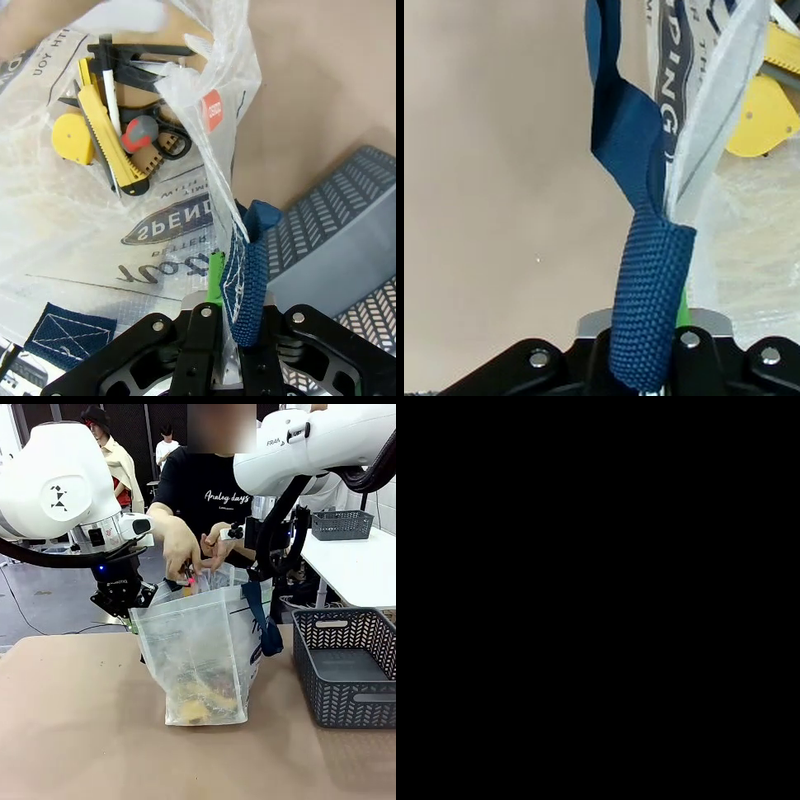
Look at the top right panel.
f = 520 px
Input: From where the camera sits, does the spot at pixel <462, 271> lie nearer than the spot at pixel <406, 18>? Reply YES or NO.
Output: NO
Input: How far is the spot at pixel <462, 236> located from the spot at pixel <460, 203>?
Output: 28 millimetres
Input: Between the spot at pixel <430, 212> and the spot at pixel <799, 67>, what's the distance?
Output: 289 millimetres
